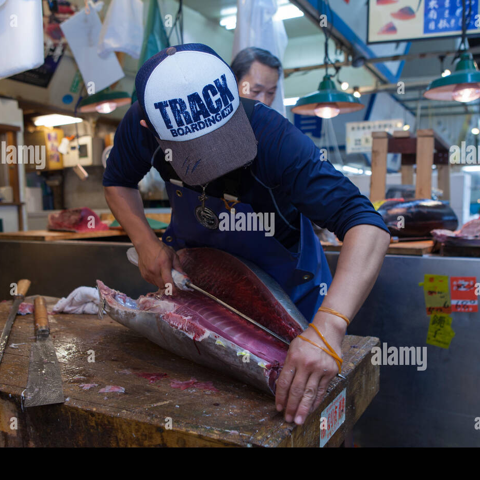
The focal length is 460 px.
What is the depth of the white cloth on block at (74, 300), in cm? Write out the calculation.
Edges: (53, 306), (99, 307)
Physical size ≈ 21.5 cm
Size in the image = √((99 - 53)² + (307 - 306)²) = 46 px
Distance from the camera = focal length × physical size / size in the image = 460 × 21.5 / 46 = 215.0 cm
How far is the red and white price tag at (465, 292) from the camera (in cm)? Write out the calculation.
Edges: (464, 276), (464, 312)
Physical size ≈ 19.0 cm
Size in the image = 312 - 276 = 36 px
Distance from the camera = focal length × physical size / size in the image = 460 × 19.0 / 36 = 242.8 cm
